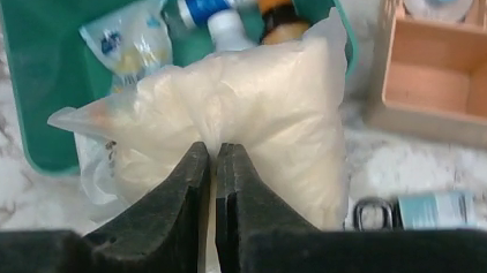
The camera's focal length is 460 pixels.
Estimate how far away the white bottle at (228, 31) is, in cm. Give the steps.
Real span ≈ 2.7 cm
Endpoints: (213, 38), (243, 26)
Span in pixels = √((243 - 213)² + (38 - 26)²) = 32 px
Distance = focal length × real span / span in pixels = 460 × 2.7 / 32 = 38.8 cm
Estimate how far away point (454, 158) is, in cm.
36.7
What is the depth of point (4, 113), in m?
0.425
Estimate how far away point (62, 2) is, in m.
0.374
